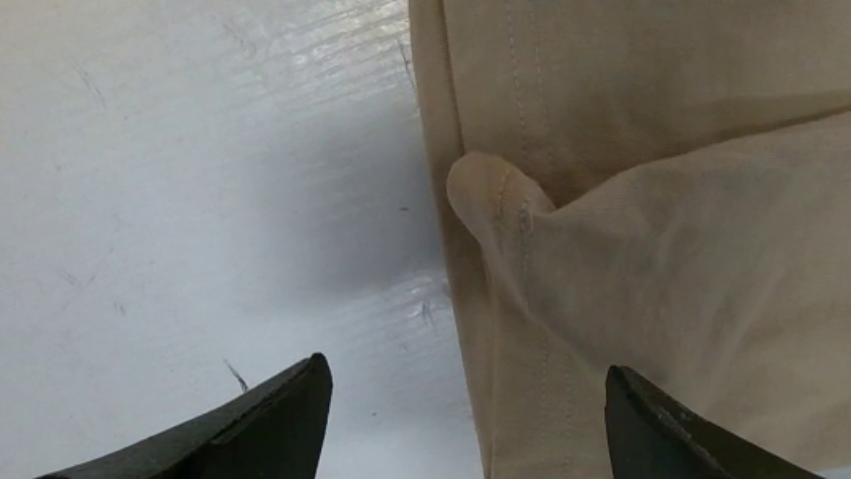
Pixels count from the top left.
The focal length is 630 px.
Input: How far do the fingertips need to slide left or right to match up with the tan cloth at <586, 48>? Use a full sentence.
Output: The left/right displacement of the tan cloth at <586, 48> relative to the tool tip is 2.8 cm to the right.
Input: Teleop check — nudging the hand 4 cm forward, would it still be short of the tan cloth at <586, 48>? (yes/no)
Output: Yes
